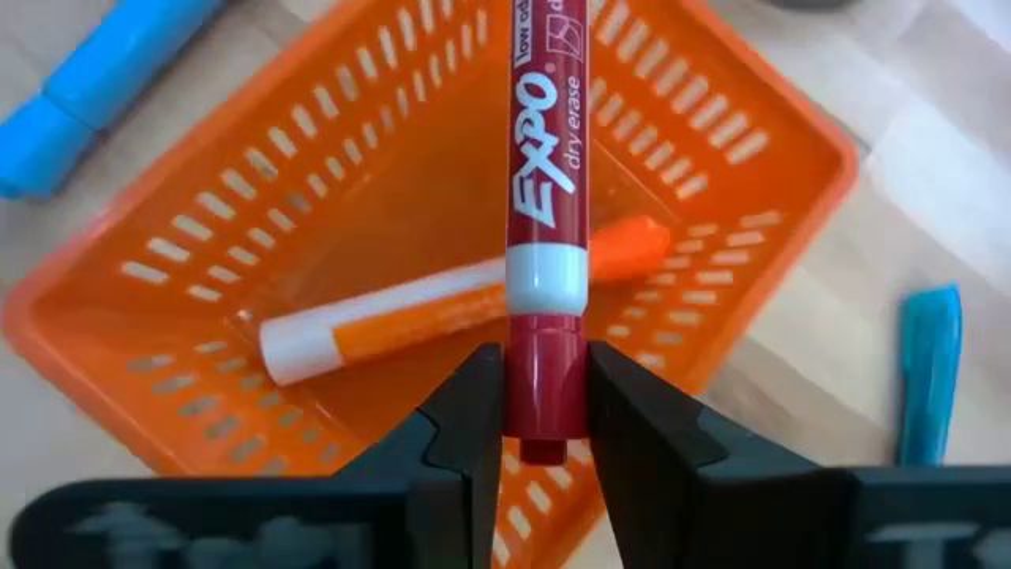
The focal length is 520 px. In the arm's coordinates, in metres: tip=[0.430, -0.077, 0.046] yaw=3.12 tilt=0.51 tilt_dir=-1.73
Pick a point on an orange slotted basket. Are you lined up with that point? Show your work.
Orange slotted basket: at (239, 190)
Spot straight below the gripper: (552, 367)
Error right in the picture ≈ -0.073 m
Error up in the picture ≈ 0.040 m
Picture right, in the arm's axes = (cos(yaw), sin(yaw)) = (cos(3.12), sin(3.12)) = (-1.000, 0.022)
Picture up, in the arm's axes = (-sin(yaw), cos(yaw)) = (-0.022, -1.000)
Move = error right · picture right + error up · picture up = -0.073 · (-1.000, 0.022) + 0.040 · (-0.022, -1.000) = (0.072, -0.042) m
New position = tip + move = (0.430, -0.077) + (0.072, -0.042) = (0.502, -0.119) m
Distance to move = √(0.072² + (-0.042)²) = 0.083 m
Lined up (within 0.02 m)? 0.083 ≥ 0.02, so no
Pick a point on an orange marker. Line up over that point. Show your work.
Orange marker: at (460, 301)
Spot straight below the gripper: (552, 367)
Error right in the picture ≈ -0.020 m
Error up in the picture ≈ 0.018 m
Picture right, in the arm's axes = (cos(yaw), sin(yaw)) = (cos(3.12), sin(3.12)) = (-1.000, 0.022)
Picture up, in the arm's axes = (-sin(yaw), cos(yaw)) = (-0.022, -1.000)
Move = error right · picture right + error up · picture up = -0.020 · (-1.000, 0.022) + 0.018 · (-0.022, -1.000) = (0.020, -0.018) m
New position = tip + move = (0.430, -0.077) + (0.020, -0.018) = (0.450, -0.095) m
Distance to move = √(0.020² + (-0.018)²) = 0.027 m
Lined up before moving (within 0.02 m)? 0.027 ≥ 0.02, so no
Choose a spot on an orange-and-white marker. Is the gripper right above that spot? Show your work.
Orange-and-white marker: at (428, 308)
Spot straight below the gripper: (552, 367)
Error right in the picture ≈ -0.029 m
Error up in the picture ≈ 0.015 m
Picture right, in the arm's axes = (cos(yaw), sin(yaw)) = (cos(3.12), sin(3.12)) = (-1.000, 0.022)
Picture up, in the arm's axes = (-sin(yaw), cos(yaw)) = (-0.022, -1.000)
Move = error right · picture right + error up · picture up = -0.029 · (-1.000, 0.022) + 0.015 · (-0.022, -1.000) = (0.029, -0.016) m
New position = tip + move = (0.430, -0.077) + (0.029, -0.016) = (0.459, -0.093) m
Distance to move = √(0.029² + (-0.016)²) = 0.033 m
Lined up (within 0.02 m)? 0.033 ≥ 0.02, so no
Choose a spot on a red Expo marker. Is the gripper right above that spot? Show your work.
Red Expo marker: at (545, 237)
Spot straight below the gripper: (552, 367)
Error right in the picture ≈ -0.004 m
Error up in the picture ≈ 0.026 m
Picture right, in the arm's axes = (cos(yaw), sin(yaw)) = (cos(3.12), sin(3.12)) = (-1.000, 0.022)
Picture up, in the arm's axes = (-sin(yaw), cos(yaw)) = (-0.022, -1.000)
Move = error right · picture right + error up · picture up = -0.004 · (-1.000, 0.022) + 0.026 · (-0.022, -1.000) = (0.003, -0.026) m
New position = tip + move = (0.430, -0.077) + (0.003, -0.026) = (0.433, -0.103) m
Distance to move = √(0.003² + (-0.026)²) = 0.026 m
Lined up (within 0.02 m)? 0.026 ≥ 0.02, so no
